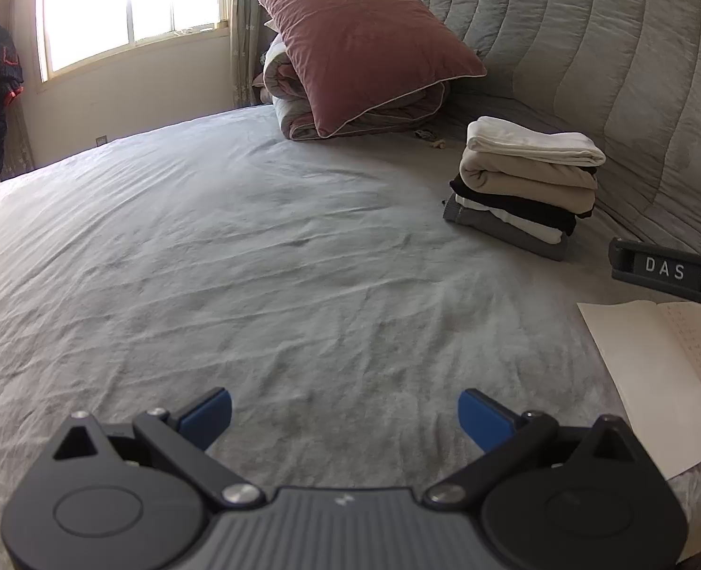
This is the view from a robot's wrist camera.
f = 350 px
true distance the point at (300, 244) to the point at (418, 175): 31.5 cm
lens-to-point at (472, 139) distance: 40.1 cm
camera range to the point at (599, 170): 55.8 cm
